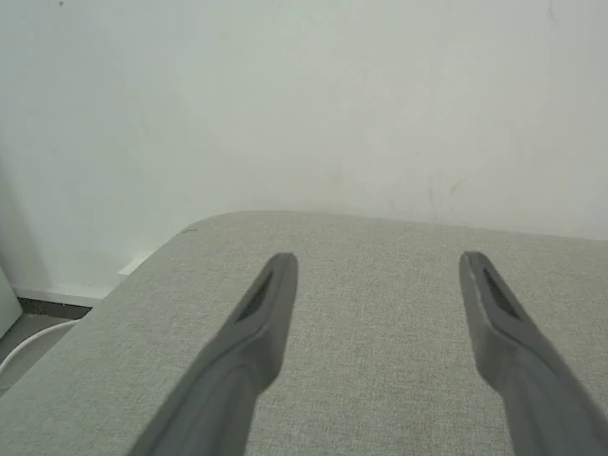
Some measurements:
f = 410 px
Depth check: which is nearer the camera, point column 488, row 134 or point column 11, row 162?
Point column 488, row 134.
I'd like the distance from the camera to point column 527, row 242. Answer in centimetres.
38.3 cm.
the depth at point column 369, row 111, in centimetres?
57.0 cm.
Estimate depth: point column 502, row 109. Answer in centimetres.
51.0 cm.
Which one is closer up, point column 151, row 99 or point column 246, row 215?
Point column 246, row 215.
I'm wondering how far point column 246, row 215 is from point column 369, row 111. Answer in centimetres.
23.1 cm.
